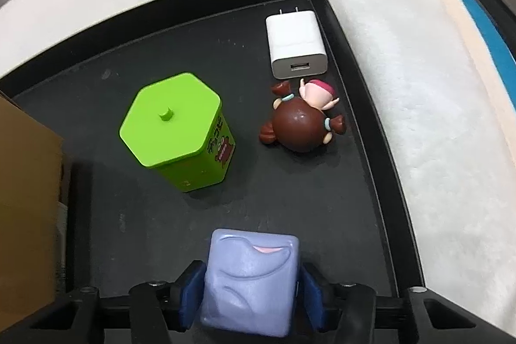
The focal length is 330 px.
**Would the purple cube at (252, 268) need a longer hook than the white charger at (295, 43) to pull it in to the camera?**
no

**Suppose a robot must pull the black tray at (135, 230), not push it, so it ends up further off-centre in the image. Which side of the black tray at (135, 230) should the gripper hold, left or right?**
left

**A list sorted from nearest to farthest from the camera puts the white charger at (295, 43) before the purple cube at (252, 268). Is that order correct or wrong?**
wrong

